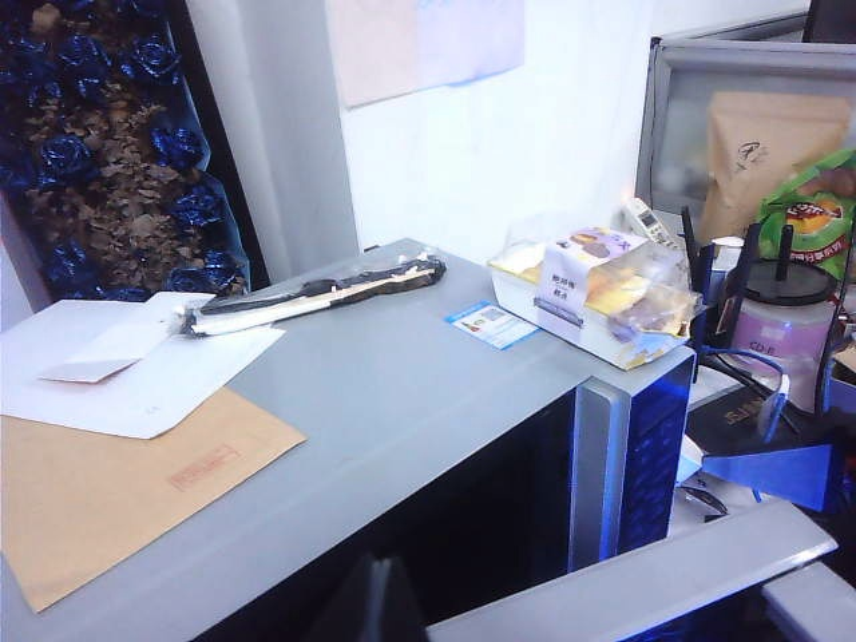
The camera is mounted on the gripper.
How far do the fingertips need to slide left or right to match up with the brown envelope at (90, 498), in inches?

Left by 6.8 inches.

Measured only along the gripper's pointing direction, how far away from the fingertips is the brown envelope at (90, 498), in inches?

Around 6.5 inches.

